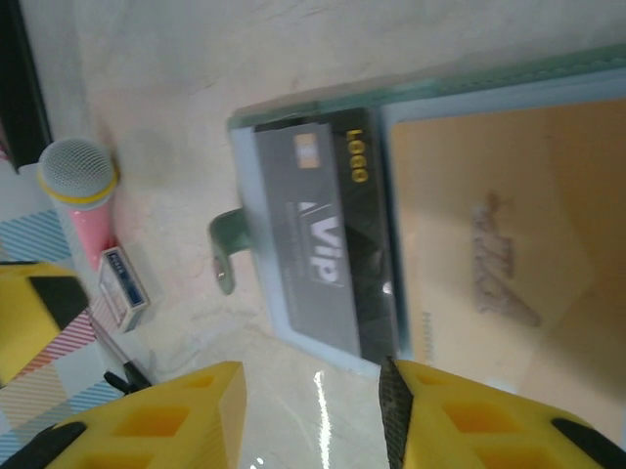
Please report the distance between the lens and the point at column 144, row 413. The depth is 69 mm.
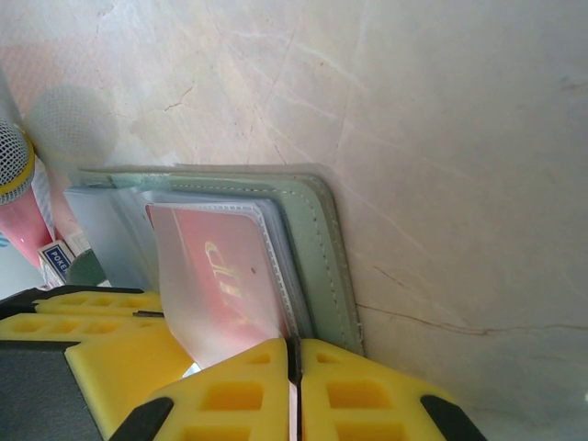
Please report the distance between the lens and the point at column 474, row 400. The depth is 70 mm.
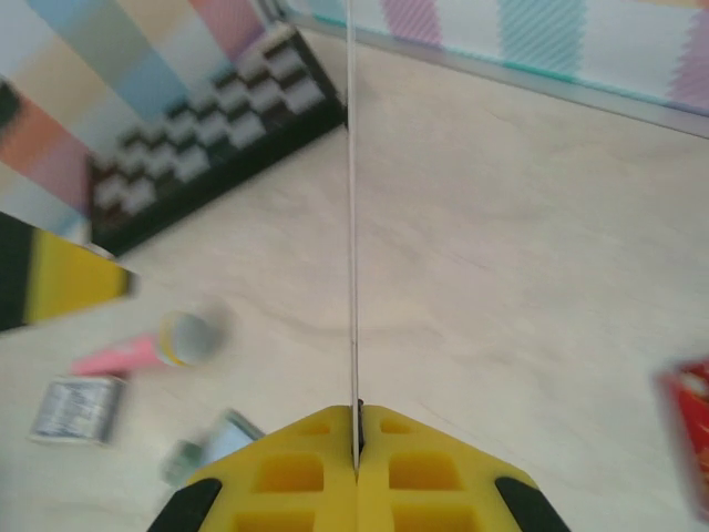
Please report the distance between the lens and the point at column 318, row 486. The depth is 69 mm.
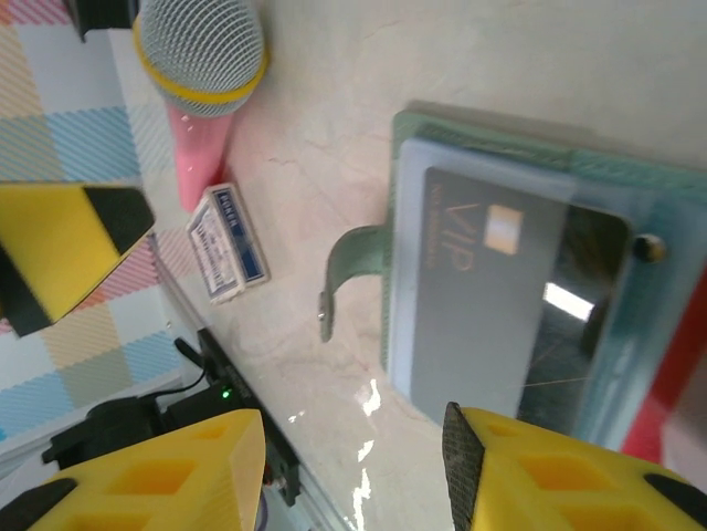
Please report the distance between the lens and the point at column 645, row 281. The depth is 84 mm.
